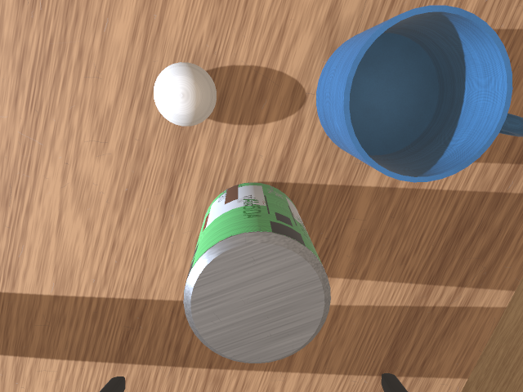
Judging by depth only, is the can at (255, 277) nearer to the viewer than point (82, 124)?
yes

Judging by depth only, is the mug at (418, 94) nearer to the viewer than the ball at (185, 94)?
no

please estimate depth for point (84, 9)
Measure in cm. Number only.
25

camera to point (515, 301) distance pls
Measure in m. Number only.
0.66

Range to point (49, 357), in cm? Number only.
32

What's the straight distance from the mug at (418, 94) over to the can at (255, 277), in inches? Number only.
7

